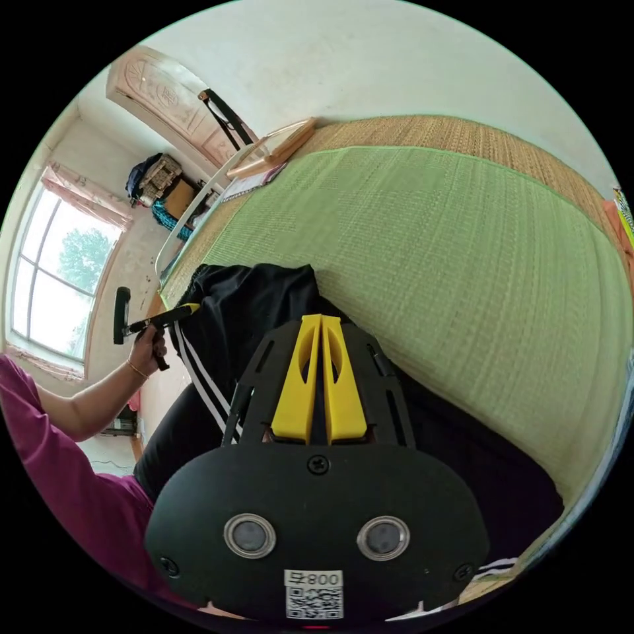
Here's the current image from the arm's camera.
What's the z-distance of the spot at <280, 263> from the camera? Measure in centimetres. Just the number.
41.5
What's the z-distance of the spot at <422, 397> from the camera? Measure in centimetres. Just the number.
18.8
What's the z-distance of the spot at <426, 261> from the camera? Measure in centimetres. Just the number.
26.5
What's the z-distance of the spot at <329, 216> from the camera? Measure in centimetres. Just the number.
38.9
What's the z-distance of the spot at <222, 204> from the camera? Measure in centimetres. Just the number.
77.0
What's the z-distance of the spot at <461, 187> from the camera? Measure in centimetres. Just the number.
25.7
